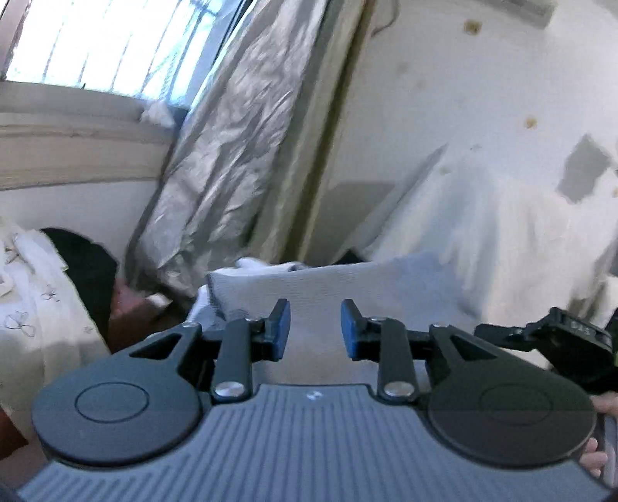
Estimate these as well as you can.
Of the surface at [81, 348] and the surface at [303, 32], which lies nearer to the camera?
the surface at [81, 348]
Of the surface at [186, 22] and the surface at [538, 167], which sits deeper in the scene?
the surface at [538, 167]
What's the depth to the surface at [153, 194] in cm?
72.3 cm
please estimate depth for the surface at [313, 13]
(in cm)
70.6 cm
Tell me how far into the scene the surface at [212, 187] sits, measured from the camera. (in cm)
77.1 cm
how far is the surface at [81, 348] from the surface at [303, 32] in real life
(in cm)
99.2 cm
